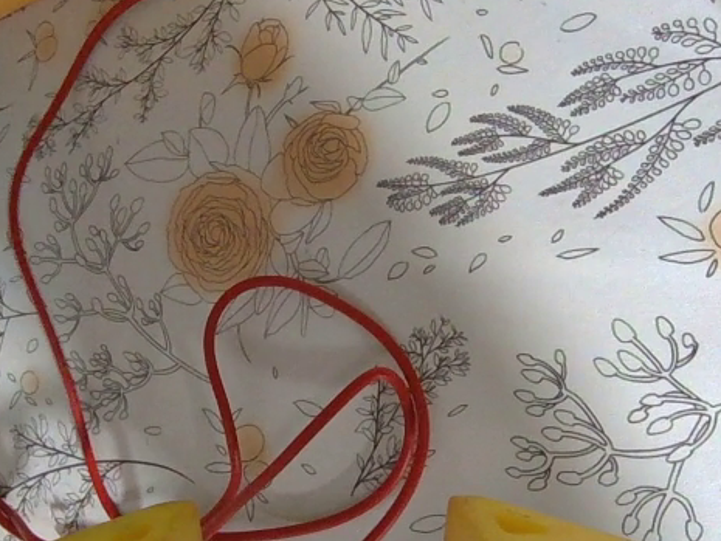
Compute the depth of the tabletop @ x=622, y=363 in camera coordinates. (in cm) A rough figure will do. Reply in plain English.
Looks like 15 centimetres.
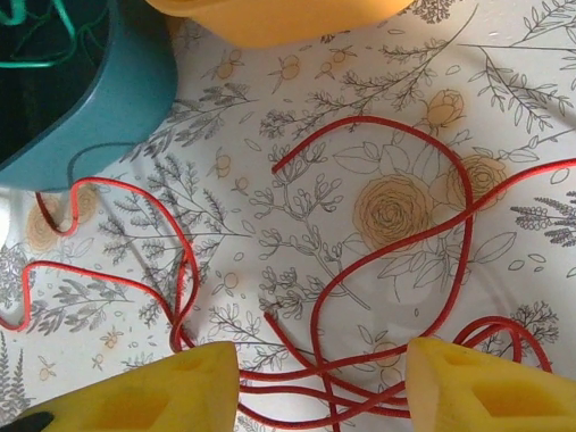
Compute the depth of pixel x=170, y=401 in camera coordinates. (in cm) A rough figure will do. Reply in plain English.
Looks like 7 centimetres.
